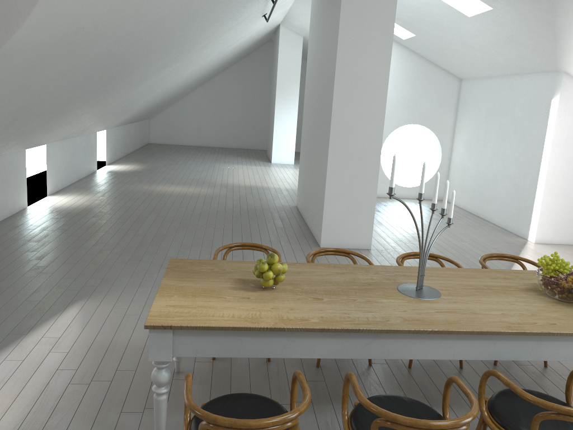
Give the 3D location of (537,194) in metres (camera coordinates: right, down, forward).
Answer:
(3.91, -0.10, 7.73)

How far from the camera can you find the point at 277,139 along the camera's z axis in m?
15.3

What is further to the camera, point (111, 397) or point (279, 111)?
point (279, 111)

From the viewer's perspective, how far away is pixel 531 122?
7.96 m

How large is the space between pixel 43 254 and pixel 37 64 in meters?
2.50

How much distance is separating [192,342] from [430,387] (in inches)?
74.5

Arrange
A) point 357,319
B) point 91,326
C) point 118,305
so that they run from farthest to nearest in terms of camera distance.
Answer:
point 118,305 > point 91,326 > point 357,319

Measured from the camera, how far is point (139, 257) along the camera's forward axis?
579 centimetres

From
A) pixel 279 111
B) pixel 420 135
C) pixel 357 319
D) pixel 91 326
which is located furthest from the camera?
pixel 420 135

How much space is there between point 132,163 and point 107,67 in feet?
25.6

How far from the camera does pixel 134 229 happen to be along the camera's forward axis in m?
6.92

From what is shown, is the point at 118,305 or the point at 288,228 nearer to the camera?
the point at 118,305

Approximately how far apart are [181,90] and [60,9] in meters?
12.6

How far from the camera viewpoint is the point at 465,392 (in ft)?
7.13

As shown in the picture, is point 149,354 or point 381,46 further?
point 381,46

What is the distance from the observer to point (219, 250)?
3915 millimetres

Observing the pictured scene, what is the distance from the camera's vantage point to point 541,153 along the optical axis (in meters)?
7.69

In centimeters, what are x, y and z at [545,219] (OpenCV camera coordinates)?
(401, 30, 769)

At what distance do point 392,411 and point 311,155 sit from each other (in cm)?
568

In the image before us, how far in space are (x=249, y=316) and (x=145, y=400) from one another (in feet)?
3.62

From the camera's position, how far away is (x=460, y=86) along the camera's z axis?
10.5 meters

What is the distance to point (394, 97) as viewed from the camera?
1044 centimetres

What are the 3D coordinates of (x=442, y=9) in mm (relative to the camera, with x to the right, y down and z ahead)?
(2308, -2807, 7320)
